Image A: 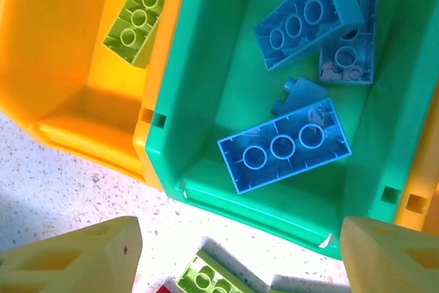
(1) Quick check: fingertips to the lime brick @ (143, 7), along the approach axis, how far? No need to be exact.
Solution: 16 cm
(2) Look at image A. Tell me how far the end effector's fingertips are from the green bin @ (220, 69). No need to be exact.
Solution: 12 cm
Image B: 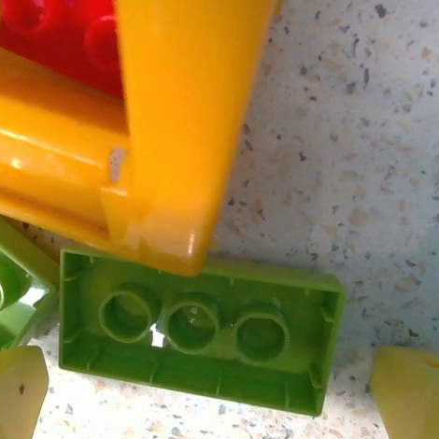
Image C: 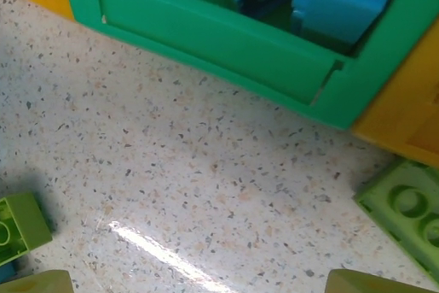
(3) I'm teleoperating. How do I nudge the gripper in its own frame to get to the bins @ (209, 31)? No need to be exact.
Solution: 0 cm right, 6 cm up, 6 cm forward
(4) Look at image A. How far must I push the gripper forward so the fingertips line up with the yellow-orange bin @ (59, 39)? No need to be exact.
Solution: 15 cm
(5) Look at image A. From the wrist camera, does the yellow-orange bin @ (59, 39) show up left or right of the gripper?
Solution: Left
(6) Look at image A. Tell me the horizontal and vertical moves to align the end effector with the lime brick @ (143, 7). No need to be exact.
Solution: 7 cm left, 6 cm up
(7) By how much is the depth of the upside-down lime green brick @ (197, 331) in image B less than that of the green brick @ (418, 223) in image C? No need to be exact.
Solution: 5 cm
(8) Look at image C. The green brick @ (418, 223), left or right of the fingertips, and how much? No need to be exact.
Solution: 9 cm right
